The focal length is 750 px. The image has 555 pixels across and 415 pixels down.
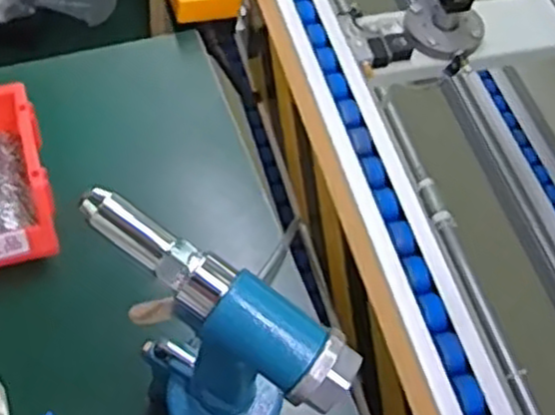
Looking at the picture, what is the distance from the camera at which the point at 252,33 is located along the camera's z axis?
0.904 m

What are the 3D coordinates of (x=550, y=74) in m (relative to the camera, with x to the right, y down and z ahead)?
(0.542, -0.265, 1.492)

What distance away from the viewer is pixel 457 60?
3.377ft

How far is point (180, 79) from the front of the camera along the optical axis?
0.834 meters

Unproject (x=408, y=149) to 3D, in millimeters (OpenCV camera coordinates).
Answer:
(253, -113, 1446)

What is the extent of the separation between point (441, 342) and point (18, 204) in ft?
1.306

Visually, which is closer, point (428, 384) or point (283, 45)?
point (428, 384)

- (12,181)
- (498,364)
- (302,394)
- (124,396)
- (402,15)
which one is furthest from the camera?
(498,364)

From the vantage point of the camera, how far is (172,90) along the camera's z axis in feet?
2.738

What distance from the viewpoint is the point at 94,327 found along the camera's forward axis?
2.076 ft

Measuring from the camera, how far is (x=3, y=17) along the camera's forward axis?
5.748ft

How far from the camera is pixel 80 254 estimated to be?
0.656m

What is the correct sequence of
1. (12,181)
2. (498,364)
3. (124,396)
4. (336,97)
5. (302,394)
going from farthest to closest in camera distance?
(498,364)
(336,97)
(12,181)
(124,396)
(302,394)

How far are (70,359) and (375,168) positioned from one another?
0.351 meters

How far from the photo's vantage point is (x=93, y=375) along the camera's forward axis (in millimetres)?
619

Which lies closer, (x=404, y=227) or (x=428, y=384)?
(x=428, y=384)

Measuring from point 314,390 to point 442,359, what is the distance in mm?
307

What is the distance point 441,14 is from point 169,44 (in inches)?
16.42

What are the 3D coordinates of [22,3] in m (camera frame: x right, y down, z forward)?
(-0.594, -0.475, 1.706)

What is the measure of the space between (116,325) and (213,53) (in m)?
0.364

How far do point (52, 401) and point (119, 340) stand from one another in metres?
0.072

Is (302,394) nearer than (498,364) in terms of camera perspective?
Yes

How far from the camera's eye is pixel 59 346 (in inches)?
24.99
